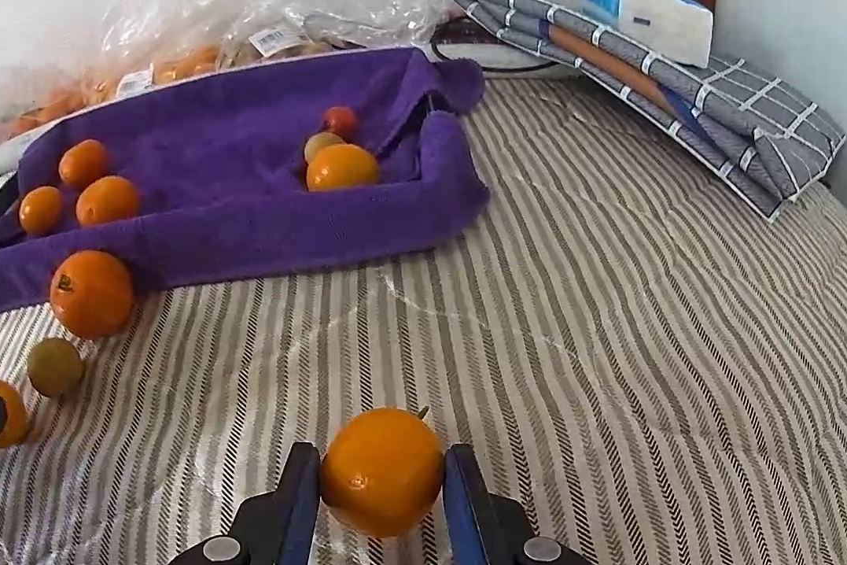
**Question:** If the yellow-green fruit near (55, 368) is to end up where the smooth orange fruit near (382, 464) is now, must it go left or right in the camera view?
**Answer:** right

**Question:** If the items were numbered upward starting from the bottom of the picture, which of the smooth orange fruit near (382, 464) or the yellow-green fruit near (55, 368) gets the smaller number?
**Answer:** the smooth orange fruit

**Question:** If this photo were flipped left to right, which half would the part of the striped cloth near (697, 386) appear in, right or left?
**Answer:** left

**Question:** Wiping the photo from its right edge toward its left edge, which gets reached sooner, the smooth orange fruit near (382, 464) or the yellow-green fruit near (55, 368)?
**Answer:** the smooth orange fruit

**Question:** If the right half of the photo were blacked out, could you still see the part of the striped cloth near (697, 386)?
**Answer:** no

